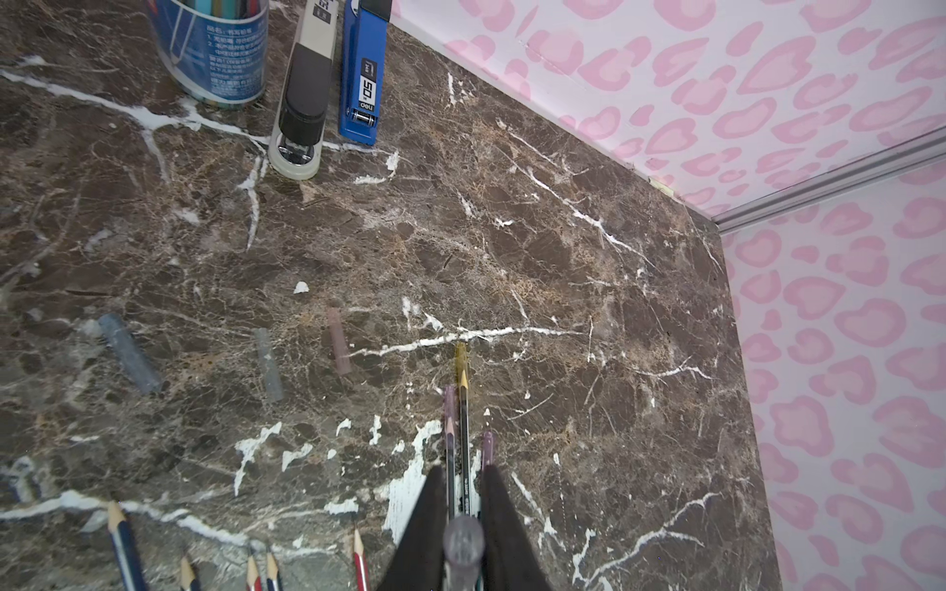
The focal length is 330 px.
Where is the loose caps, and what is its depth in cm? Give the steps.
Location: (266, 363)
Endpoints: (259, 328), (277, 401)
Size in the image = √((277 − 259)² + (401 − 328)²) = 75 px
True size ≈ 4.9 cm
Depth = focal length × true size / size in the image = 330 × 4.9 / 75 = 21.6 cm
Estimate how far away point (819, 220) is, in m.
0.59
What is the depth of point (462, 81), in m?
0.39
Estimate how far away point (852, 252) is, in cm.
55.5
